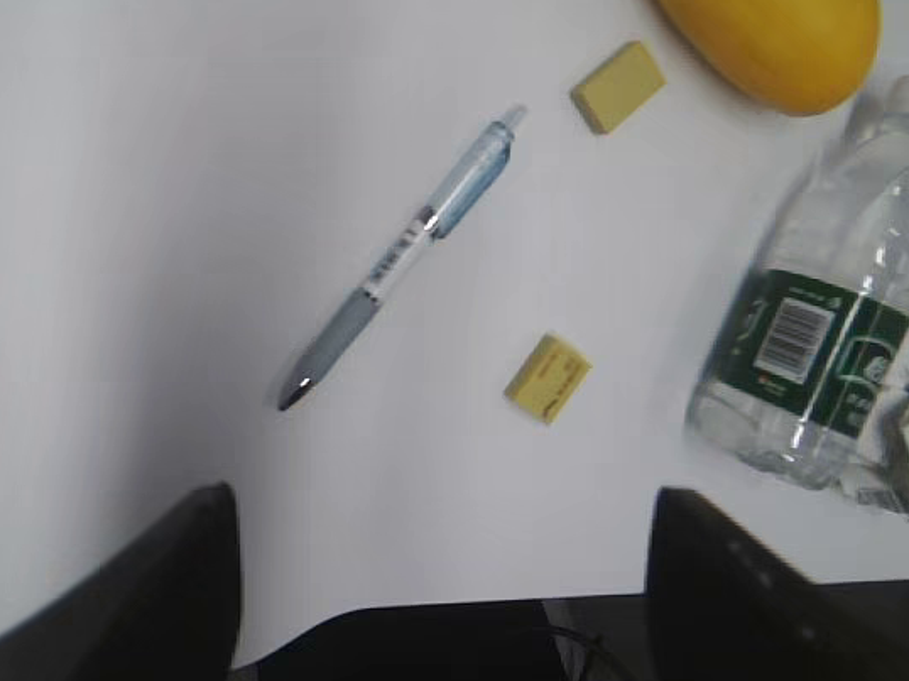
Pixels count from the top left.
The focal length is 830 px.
When the eraser near (617, 88) is pulled away from the blue-grey pen near (475, 173), which side of the eraser near (617, 88) goes last, left or right? Return JSON.
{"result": "left"}

Which direction, right or left, should a viewer glance to move from the blue-grey pen near (475, 173) over to the eraser near (617, 88) in this picture? Return JSON.
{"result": "right"}

